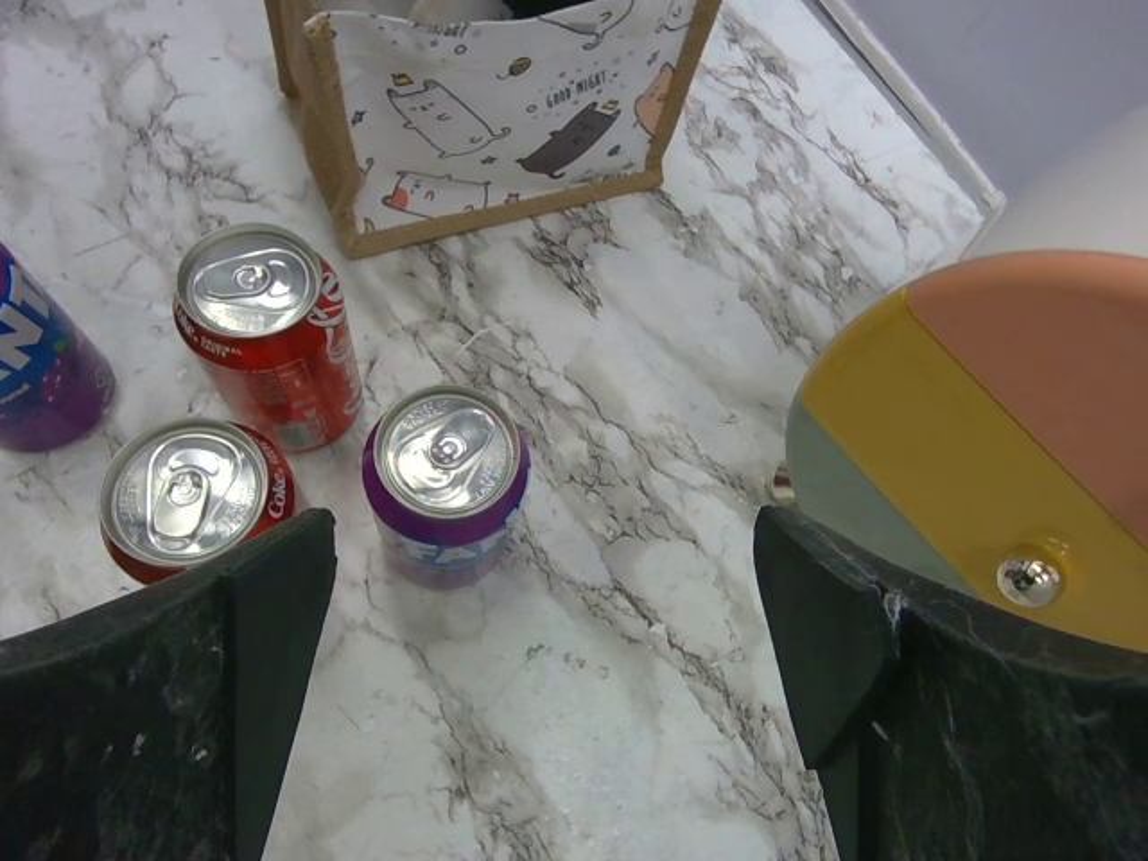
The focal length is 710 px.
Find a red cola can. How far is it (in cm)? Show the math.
Position in the image: (260, 313)
Edge pixels: (212, 376), (341, 291)
Apparent size = √((341 - 212)² + (376 - 291)²) = 154 px
Physical size ≈ 6.2 cm
Distance from the camera = focal length × physical size / apparent size = 710 × 6.2 / 154 = 28.6 cm
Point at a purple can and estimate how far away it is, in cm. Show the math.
Position in the image: (443, 456)
Edge pixels: (365, 487), (524, 487)
Apparent size = 524 - 365 = 159 px
Physical size ≈ 5.9 cm
Distance from the camera = focal length × physical size / apparent size = 710 × 5.9 / 159 = 26.3 cm
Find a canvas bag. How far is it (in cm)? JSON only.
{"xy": [449, 130], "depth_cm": 35.8}
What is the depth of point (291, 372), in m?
0.289
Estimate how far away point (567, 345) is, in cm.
42.3
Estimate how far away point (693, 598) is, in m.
0.377
